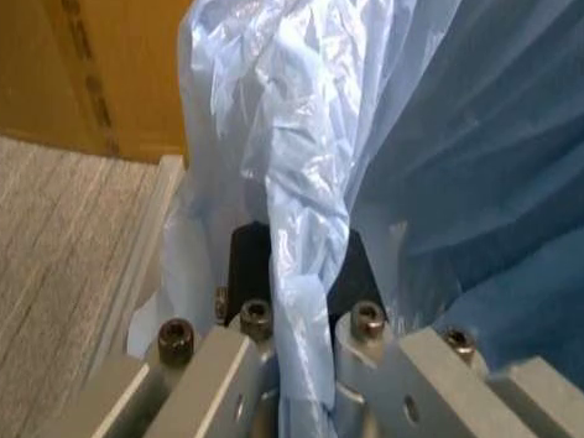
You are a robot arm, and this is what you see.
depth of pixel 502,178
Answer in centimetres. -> About 22.9 cm.
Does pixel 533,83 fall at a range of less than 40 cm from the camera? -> Yes.
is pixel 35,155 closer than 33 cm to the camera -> No.
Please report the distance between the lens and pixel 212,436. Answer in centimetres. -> About 7.1 cm.
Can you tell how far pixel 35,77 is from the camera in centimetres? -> About 63.5 cm.
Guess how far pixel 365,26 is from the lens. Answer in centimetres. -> About 12.3 cm.
